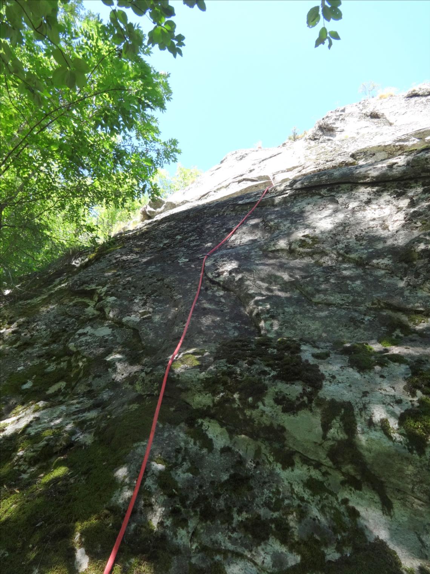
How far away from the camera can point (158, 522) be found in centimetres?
168

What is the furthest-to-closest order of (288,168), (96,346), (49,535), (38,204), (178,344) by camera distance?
(288,168) > (38,204) > (96,346) > (178,344) > (49,535)

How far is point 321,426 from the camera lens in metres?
1.89

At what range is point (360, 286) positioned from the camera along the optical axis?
10.6 ft

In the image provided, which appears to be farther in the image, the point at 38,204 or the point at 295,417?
the point at 38,204

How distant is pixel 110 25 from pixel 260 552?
3.73 m

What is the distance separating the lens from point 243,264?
407 cm

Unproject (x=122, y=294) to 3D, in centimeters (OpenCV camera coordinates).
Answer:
(-124, 10, 420)

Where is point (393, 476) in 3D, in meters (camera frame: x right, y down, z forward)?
(0.94, 1.00, 1.66)

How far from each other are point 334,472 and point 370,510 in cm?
23

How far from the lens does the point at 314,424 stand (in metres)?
1.91

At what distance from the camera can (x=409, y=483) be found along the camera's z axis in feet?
5.31

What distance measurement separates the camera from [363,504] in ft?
5.41

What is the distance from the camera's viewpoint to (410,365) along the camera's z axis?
2037 mm

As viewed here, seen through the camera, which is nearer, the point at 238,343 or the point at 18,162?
the point at 238,343

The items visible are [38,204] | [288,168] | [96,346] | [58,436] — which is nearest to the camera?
[58,436]

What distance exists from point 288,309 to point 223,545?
205 centimetres

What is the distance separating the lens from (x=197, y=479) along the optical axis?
186 centimetres

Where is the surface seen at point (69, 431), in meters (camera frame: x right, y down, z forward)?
(-1.11, 1.10, 2.38)

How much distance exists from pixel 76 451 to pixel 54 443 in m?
0.23

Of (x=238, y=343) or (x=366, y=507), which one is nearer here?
(x=366, y=507)

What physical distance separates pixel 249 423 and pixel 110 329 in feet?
7.15

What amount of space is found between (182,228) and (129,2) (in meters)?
3.98
